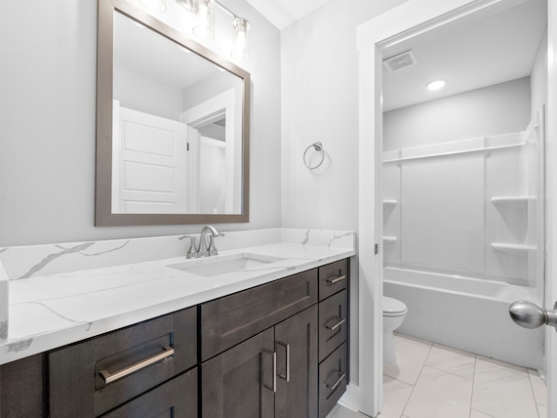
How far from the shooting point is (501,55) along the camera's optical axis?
202 cm

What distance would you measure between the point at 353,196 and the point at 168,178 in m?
1.01

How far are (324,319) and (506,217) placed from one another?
219 cm

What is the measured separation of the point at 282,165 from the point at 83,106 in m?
1.18

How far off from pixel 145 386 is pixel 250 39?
184 centimetres

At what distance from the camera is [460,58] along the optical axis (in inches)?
81.9

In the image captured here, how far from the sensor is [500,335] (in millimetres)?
1927

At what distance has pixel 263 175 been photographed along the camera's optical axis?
1836 millimetres

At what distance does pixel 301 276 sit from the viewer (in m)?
1.17

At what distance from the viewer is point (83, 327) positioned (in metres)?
0.57

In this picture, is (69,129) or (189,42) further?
(189,42)

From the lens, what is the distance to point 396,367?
1.89 meters

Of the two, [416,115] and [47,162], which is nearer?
[47,162]

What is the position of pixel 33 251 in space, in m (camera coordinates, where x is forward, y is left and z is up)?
(0.97, 0.83, -0.14)

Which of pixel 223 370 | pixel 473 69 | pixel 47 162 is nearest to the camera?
pixel 223 370

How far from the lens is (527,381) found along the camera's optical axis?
5.50 feet

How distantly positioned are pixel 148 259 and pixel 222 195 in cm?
53

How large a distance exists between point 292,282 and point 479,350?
191 centimetres

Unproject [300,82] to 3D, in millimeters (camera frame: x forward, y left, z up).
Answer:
(1851, -159, 865)

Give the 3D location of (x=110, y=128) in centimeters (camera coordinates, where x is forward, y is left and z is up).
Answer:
(114, 68, 33)

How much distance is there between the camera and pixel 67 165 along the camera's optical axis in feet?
3.44

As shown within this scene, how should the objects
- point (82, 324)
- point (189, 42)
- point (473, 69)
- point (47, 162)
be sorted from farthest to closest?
point (473, 69)
point (189, 42)
point (47, 162)
point (82, 324)
